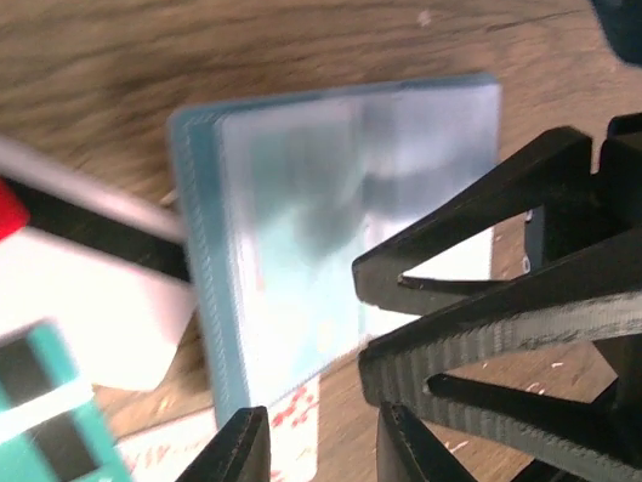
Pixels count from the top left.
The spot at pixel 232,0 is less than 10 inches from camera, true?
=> yep
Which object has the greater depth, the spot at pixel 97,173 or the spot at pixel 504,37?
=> the spot at pixel 504,37
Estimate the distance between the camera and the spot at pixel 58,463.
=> 5.5 inches
